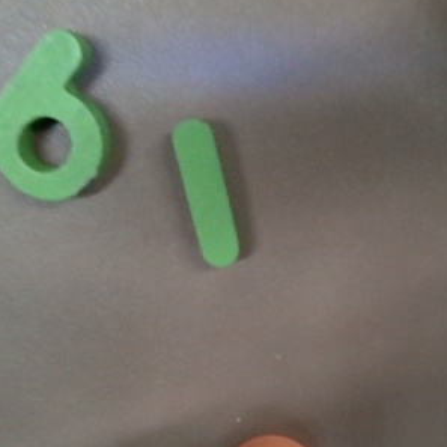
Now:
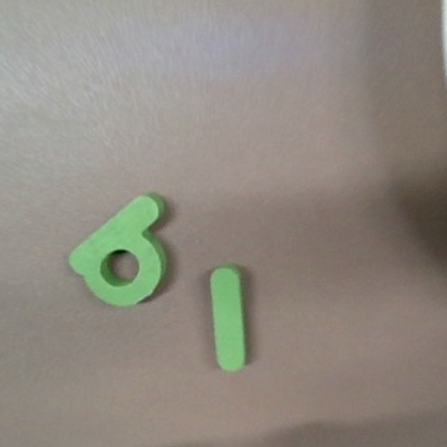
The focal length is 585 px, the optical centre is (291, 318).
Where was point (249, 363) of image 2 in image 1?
[246, 253]
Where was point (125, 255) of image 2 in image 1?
[50, 125]
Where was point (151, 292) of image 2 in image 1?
[94, 174]
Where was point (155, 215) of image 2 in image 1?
[78, 57]
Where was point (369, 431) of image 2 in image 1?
[418, 323]
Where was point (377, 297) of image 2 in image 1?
[407, 133]
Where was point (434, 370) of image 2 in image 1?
out of view
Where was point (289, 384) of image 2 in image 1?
[304, 276]
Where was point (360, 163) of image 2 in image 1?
out of view
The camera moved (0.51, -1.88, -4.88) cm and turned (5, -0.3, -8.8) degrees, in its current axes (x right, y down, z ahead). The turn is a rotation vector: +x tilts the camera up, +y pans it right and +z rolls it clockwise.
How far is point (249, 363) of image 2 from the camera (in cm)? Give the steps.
Same point in image 1: (246, 253)
Lens distortion: small
Corrected for the turn = (246, 253) rotated by (-5, 0.3, 8.8) degrees = (256, 298)
Parallax in y = 298 − 363 = -65 px
Pixels from centre = 298 − 318 = -20 px
Depth = (focal length × move down − pixels from centre × move ahead) / parallax = (585 × (-1.88) − (-20) × (-4.88)) / (-65) = (-1099.8 − 97.6) / (-65) = -1197.4 / (-65) = 18.4 cm
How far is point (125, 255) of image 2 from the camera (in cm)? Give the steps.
Same point in image 1: (50, 125)
Lens distortion: small
Corrected for the turn = (50, 125) rotated by (-5, 0.3, 8.8) degrees = (88, 147)
Parallax in y = 147 − 255 = -108 px
Pixels from centre = 147 − 318 = -171 px
Depth = (focal length × move down − pixels from centre × move ahead) / parallax = (585 × (-1.88) − (-171) × (-4.88)) / (-108) = (-1099.8 − 834.48) / (-108) = -1934.28 / (-108) = 17.9 cm
